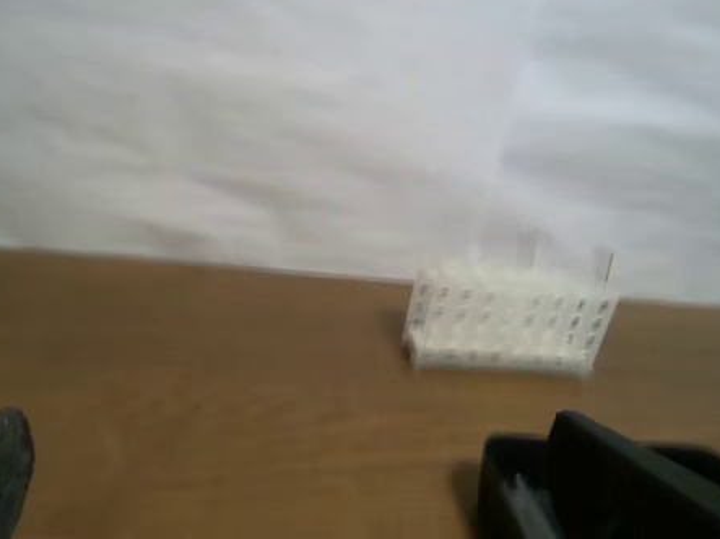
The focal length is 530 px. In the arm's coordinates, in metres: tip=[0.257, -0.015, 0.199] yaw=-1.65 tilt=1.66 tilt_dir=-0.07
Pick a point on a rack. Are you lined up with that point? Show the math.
Rack: pixel (511, 320)
Going straight down, the gripper lands: below the picture
Offset right in the picture ≈ 0.215 m
Offset up in the picture ≈ 0.357 m
Picture right, in the arm's axes = (cos(yaw), sin(yaw)) = (cos(-1.65), sin(-1.65)) = (-0.079, -0.997)
Picture up, in the arm's axes = (-sin(yaw), cos(yaw)) = (0.997, -0.079)
Move = offset right · picture right + offset up · picture up = 0.215 · (-0.079, -0.997) + 0.357 · (0.997, -0.079) = (0.339, -0.243) m
New position = tip + move = (0.257, -0.015) + (0.339, -0.243) = (0.596, -0.258) m
Length of the move = √(0.339² + (-0.243)²) = 0.417 m
Lined up (within 0.02 m)? 0.417 ≥ 0.02, so no
